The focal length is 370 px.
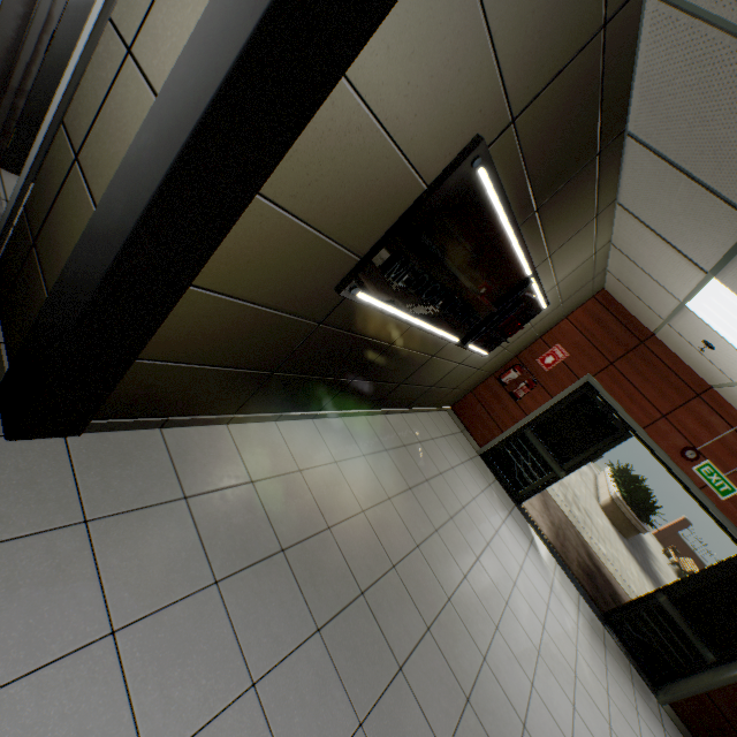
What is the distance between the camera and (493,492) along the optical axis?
5.95 meters

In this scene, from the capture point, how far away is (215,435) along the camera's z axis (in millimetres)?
2623

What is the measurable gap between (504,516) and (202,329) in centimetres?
535

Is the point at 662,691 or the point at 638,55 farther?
the point at 662,691

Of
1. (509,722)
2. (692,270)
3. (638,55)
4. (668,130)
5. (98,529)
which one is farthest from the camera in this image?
(692,270)

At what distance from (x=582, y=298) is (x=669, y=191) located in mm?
3403

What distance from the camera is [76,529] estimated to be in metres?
1.68

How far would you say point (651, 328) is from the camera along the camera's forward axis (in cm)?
539

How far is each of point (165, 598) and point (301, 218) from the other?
1.89 metres

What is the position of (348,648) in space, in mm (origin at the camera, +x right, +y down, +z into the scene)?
(-124, 1727, 2270)

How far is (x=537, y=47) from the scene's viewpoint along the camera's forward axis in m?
1.58

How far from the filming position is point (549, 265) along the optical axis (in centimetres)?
378

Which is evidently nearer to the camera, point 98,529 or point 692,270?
point 98,529

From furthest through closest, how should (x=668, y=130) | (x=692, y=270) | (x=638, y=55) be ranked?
(x=692, y=270), (x=668, y=130), (x=638, y=55)

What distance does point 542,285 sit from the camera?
13.7 ft

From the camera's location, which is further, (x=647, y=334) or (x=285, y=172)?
(x=647, y=334)

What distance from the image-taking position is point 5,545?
1481 millimetres

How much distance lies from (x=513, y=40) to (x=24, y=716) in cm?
305

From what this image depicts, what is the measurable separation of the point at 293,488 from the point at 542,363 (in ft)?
16.5

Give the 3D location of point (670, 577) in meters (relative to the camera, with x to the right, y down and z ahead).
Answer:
(14.36, 9.93, 17.50)

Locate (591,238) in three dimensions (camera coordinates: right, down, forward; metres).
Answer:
(2.30, -1.34, 3.81)

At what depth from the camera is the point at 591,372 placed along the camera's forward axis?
589 centimetres

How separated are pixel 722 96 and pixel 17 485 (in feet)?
11.9
